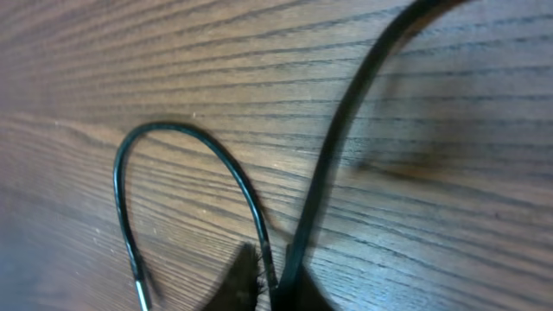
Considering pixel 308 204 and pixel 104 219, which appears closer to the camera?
pixel 308 204

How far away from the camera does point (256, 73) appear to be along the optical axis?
0.444 feet

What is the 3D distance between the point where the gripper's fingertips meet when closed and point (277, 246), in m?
0.056

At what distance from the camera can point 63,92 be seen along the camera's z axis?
0.204 metres

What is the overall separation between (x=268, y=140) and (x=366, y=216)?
0.058 m

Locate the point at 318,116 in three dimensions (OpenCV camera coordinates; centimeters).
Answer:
(2.0, -1.7, 12.6)

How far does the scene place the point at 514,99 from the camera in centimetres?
9.6

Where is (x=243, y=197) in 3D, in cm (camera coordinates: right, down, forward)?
(-1.7, 2.4, 15.2)

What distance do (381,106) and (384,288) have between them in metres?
0.083

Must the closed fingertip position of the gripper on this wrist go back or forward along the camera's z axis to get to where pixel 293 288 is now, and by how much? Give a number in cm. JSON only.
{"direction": "back", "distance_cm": 3.0}

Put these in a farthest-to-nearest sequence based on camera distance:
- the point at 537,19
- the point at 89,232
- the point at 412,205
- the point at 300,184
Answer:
1. the point at 89,232
2. the point at 300,184
3. the point at 412,205
4. the point at 537,19

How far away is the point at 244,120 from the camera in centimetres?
14.3

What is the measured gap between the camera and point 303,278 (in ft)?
0.223

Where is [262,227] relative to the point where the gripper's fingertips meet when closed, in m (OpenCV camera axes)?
(-0.006, 0.004, 0.052)

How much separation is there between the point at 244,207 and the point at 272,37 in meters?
0.088

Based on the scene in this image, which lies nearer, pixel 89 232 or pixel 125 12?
pixel 125 12

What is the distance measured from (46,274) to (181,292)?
181 mm

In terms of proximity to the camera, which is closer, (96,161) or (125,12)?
(125,12)

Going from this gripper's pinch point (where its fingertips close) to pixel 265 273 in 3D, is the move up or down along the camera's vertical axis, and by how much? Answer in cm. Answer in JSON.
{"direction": "down", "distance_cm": 3.0}

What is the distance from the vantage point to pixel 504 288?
0.108m

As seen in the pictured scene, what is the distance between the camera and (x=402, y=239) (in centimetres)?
12.1

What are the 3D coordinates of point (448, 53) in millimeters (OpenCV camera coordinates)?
(63, -37, 101)

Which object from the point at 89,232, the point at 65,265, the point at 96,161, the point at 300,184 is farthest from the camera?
the point at 65,265

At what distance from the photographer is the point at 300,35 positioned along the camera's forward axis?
0.123 metres

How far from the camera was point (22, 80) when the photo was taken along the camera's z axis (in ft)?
0.732

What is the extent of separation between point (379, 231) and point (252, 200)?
0.207 ft

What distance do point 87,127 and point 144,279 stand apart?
118mm
